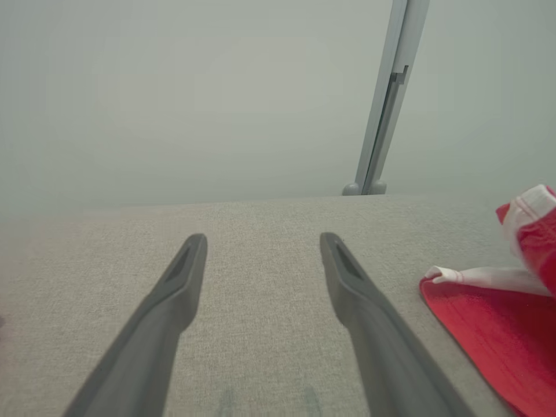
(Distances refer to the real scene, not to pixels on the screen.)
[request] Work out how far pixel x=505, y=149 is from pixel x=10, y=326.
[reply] 989 millimeters
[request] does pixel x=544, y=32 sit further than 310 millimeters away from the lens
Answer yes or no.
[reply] yes
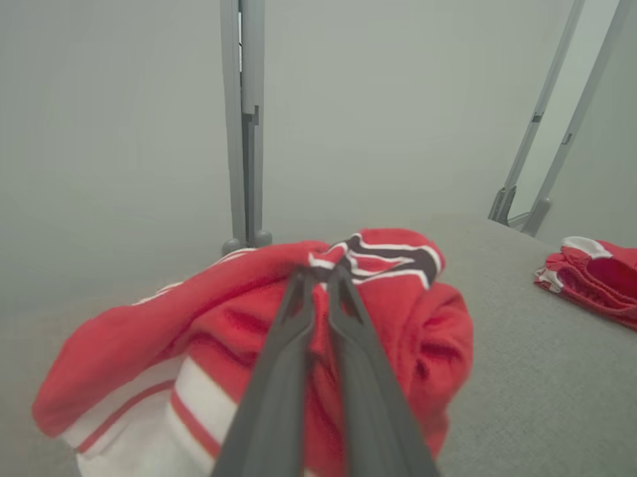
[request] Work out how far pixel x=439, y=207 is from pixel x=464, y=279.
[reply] 701 millimeters
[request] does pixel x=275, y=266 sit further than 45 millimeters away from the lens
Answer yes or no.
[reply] yes
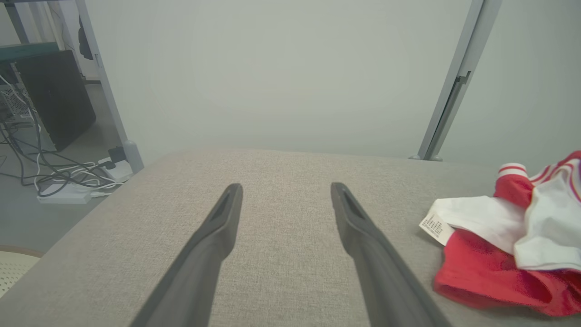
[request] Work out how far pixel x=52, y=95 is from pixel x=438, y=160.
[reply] 1900 millimeters
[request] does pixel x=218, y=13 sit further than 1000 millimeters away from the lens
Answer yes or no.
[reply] no
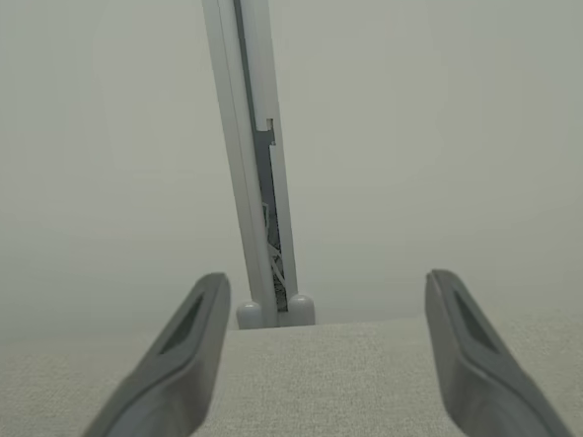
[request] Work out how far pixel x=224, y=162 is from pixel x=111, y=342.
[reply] 295 millimeters
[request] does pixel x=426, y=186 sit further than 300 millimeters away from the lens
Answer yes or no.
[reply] yes
